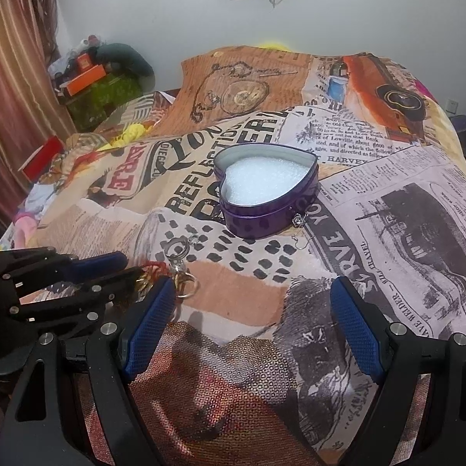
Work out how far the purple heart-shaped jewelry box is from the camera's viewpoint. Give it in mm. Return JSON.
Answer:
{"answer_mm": 187}
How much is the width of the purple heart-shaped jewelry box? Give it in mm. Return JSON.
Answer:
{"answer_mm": 89}
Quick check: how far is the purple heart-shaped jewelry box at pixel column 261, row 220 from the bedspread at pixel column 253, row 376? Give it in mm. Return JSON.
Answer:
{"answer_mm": 116}
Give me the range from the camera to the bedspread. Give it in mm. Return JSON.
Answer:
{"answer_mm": 99}
